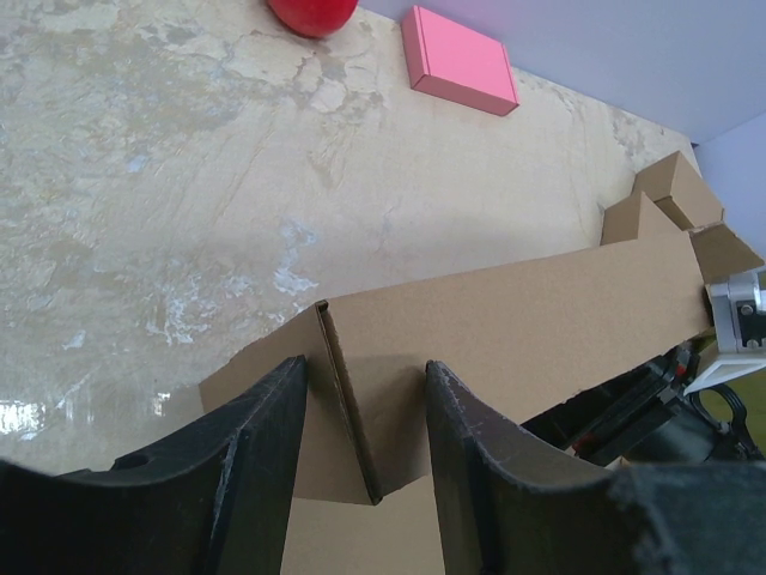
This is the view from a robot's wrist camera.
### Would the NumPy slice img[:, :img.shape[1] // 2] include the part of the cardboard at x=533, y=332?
no

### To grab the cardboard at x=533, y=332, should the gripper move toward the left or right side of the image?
right

